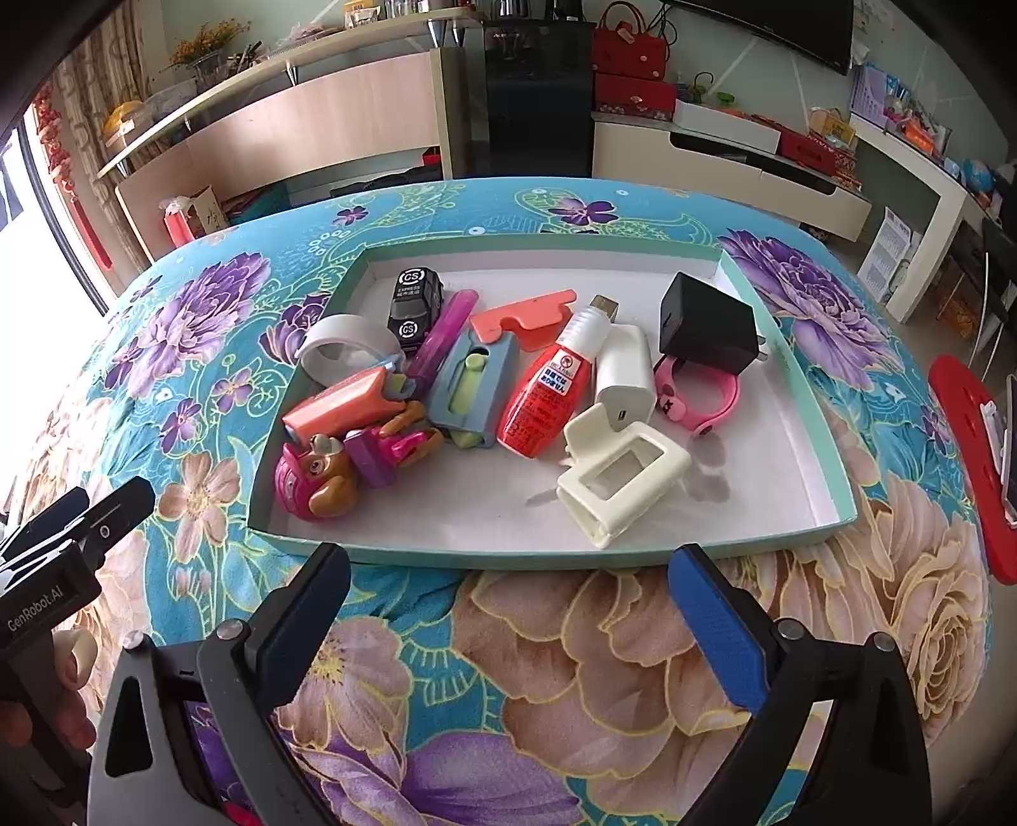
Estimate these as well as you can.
Input: If this photo is mirrored horizontally, which side of the black charger at column 707, row 328 will the red glue bottle at column 545, row 397 be on, right or left?
Output: right
Input: If I flick the pink watch sideways toward whichever left-or-right border of the image is farthest, does it go right or left?
Output: left
Input: With the least rotation, the arm should get the black charger at column 707, row 328 off the edge of the image. Should the camera yaw left or right?
Output: left
